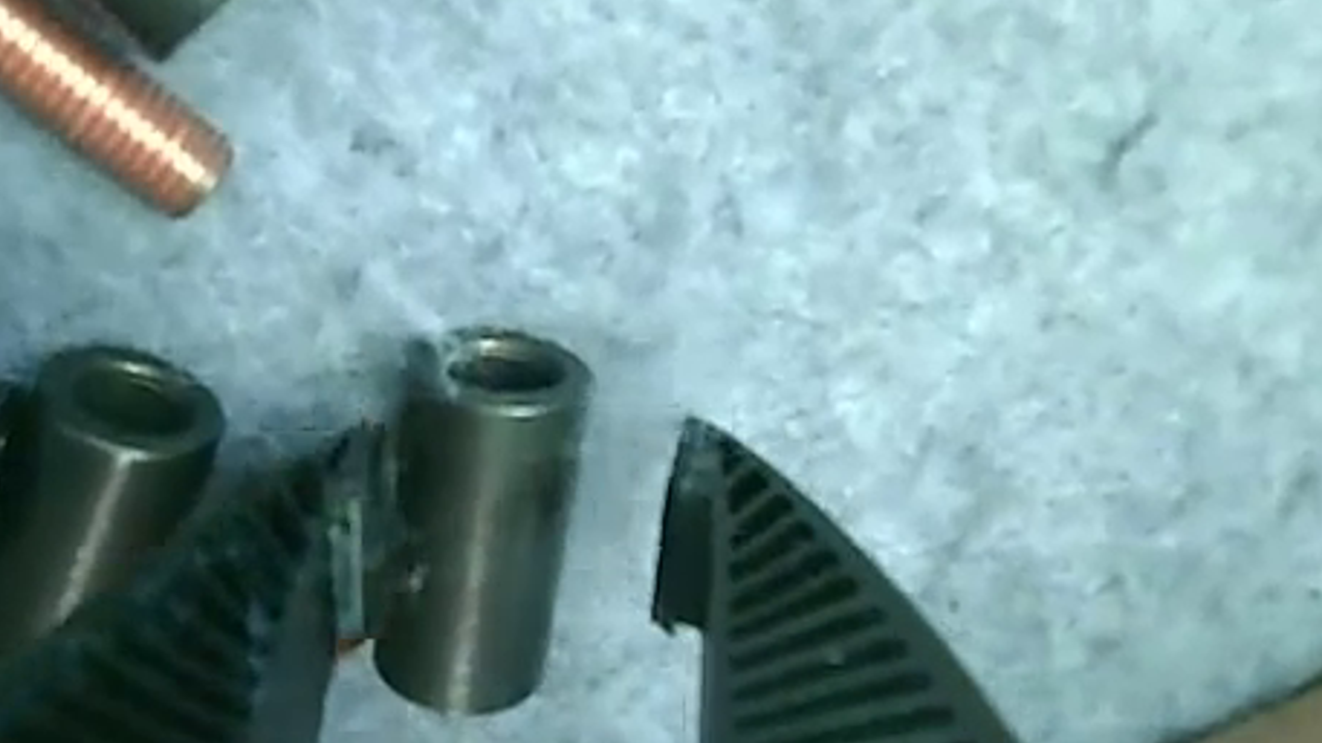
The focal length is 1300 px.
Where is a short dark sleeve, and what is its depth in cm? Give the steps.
Location: (484, 544)
Edge pixels: (449, 711), (504, 330)
Apparent size = sqrt((504 - 449)^2 + (711 - 330)^2) = 385 px
Actual size ≈ 3.6 cm
Distance = focal length * actual size / apparent size = 1300 * 3.6 / 385 = 12.2 cm
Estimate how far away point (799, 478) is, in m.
0.138
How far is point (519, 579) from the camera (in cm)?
11.7
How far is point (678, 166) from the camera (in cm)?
12.5
